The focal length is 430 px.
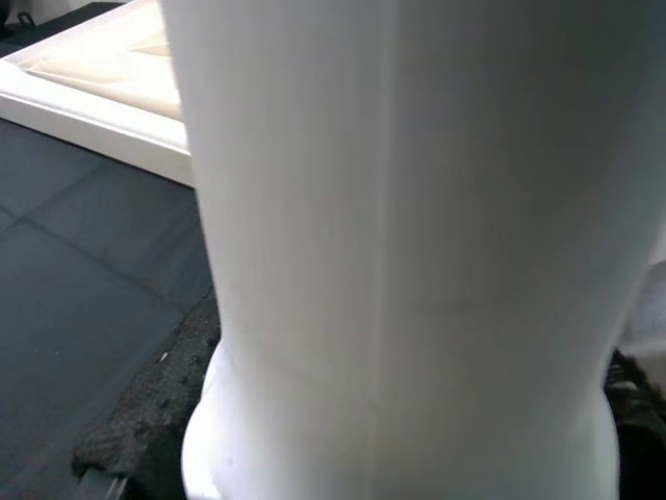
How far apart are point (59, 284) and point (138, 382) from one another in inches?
10.37

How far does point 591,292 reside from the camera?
56 mm

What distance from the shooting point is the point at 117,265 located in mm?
283

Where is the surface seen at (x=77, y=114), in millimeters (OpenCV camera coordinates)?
(-241, -127, 392)

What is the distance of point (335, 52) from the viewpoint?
0.04 m

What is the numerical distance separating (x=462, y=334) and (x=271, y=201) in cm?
2.9

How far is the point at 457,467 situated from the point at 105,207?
1.128 feet

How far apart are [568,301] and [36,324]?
0.958ft

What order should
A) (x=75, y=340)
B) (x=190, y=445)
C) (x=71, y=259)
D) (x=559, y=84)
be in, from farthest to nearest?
(x=71, y=259) → (x=75, y=340) → (x=190, y=445) → (x=559, y=84)

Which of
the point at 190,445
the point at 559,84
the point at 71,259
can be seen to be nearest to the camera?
the point at 559,84

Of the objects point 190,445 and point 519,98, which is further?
point 190,445

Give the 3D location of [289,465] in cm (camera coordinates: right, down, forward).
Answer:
(-0.7, 3.1, 6.0)

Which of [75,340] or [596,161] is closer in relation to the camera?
[596,161]

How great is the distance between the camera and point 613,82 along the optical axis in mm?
42

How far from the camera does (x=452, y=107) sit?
0.04 m

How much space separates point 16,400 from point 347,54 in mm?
261

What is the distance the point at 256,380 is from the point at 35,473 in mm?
196

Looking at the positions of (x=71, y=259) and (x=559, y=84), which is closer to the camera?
(x=559, y=84)

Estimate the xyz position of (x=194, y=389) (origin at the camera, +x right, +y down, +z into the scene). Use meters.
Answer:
(-0.022, 0.021, 0.064)

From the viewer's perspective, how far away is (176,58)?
55mm

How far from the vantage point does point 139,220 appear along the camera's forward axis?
316 mm

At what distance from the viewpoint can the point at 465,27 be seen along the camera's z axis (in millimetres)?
39

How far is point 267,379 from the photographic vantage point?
61mm
